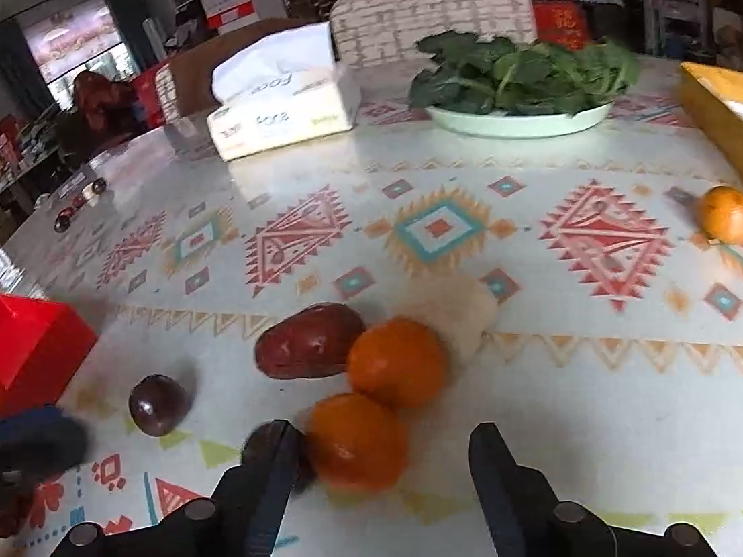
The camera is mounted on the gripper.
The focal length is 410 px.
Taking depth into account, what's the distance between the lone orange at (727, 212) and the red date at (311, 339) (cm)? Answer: Approximately 20.7cm.
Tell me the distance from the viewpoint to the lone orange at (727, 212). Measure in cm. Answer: Estimated at 14.5cm.
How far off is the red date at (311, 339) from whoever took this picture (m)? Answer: 0.152m from the camera.
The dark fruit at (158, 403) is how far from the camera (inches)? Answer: It's 6.2in away.
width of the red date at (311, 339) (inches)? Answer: Around 1.1in, I'd say.
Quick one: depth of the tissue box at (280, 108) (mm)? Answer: About 335mm.
